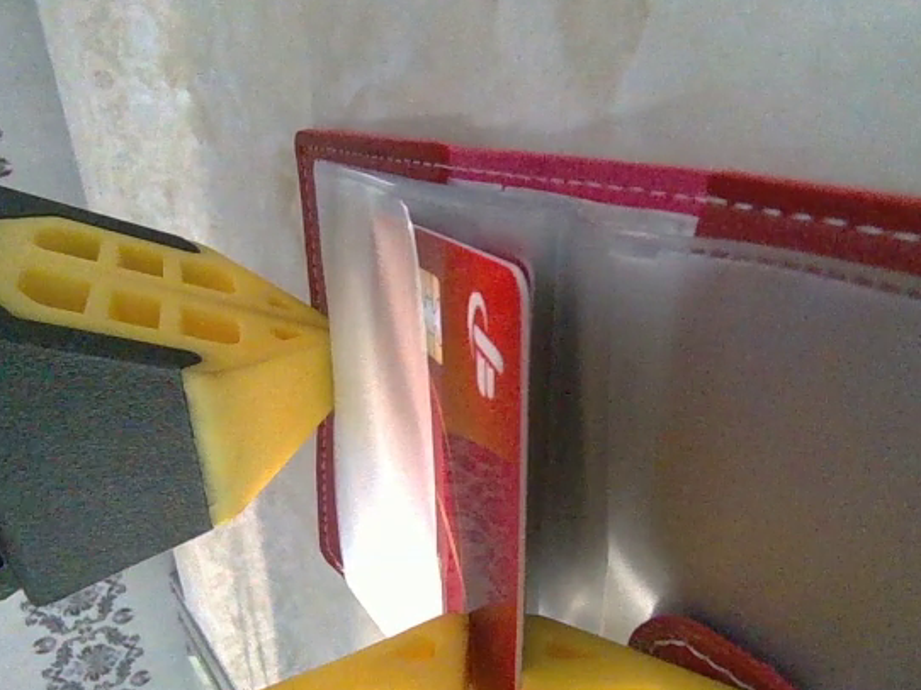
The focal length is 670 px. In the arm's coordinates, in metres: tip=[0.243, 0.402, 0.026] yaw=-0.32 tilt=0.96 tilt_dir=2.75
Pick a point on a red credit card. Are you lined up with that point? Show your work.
Red credit card: pixel (483, 381)
Going straight down, the gripper lands at: (570, 609)
Error right in the picture: about -0.002 m
Error up in the picture: about 0.039 m
Picture right, in the arm's axes = (cos(yaw), sin(yaw)) = (cos(-0.32), sin(-0.32)) = (0.949, -0.315)
Picture up, in the arm's axes = (-sin(yaw), cos(yaw)) = (0.315, 0.949)
Move = error right * picture right + error up * picture up = -0.002 * (0.949, -0.315) + 0.039 * (0.315, 0.949) = (0.010, 0.038) m
Goal = tip + move = (0.243, 0.402) + (0.010, 0.038) = (0.253, 0.440) m
Distance to move = sqrt(0.010^2 + 0.038^2) = 0.039 m
Lined up (within 0.02 m)? 0.039 >= 0.02, so no
